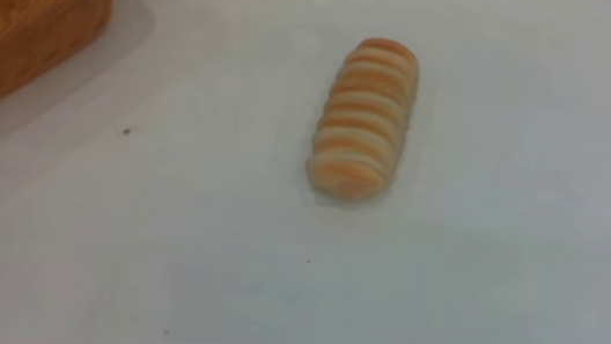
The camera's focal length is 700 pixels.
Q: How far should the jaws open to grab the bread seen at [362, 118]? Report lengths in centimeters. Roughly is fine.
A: About 6 cm across.
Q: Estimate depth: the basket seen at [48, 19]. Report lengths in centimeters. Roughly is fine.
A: That's 50 cm.
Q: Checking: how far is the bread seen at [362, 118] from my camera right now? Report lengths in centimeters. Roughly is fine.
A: That's 50 cm.
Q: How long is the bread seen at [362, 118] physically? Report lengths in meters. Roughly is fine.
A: It comes to about 0.13 m.
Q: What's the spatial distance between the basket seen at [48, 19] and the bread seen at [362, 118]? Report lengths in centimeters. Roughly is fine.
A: ~23 cm
